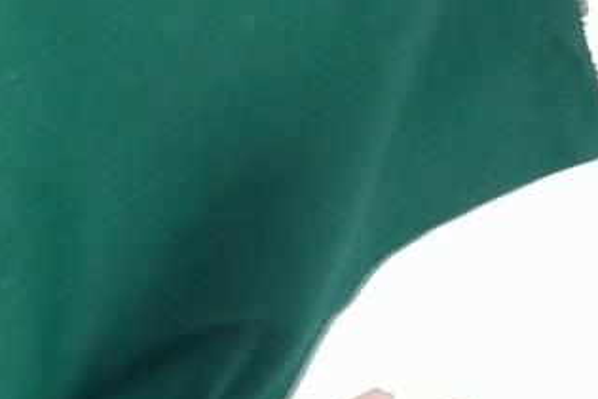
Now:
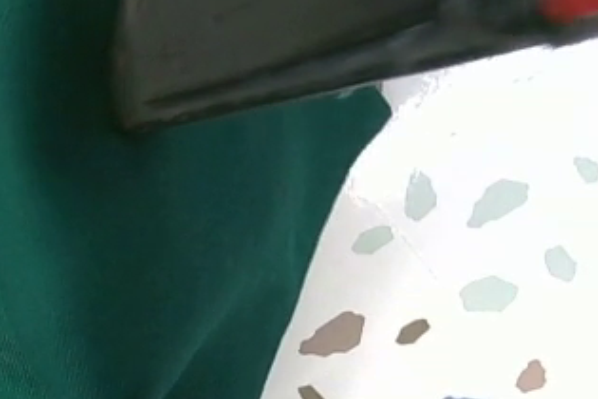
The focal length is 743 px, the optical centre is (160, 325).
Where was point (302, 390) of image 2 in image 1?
out of view
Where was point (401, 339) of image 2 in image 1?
out of view
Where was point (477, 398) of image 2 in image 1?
out of view
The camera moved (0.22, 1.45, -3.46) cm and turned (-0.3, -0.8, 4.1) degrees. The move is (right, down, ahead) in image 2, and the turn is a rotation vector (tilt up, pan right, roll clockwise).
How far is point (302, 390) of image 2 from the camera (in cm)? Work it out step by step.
In image 1: out of view, so can't triangulate
Estimated depth ~ 23.0 cm
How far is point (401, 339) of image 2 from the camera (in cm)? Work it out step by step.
In image 1: out of view, so can't triangulate
Estimated depth ~ 21.9 cm
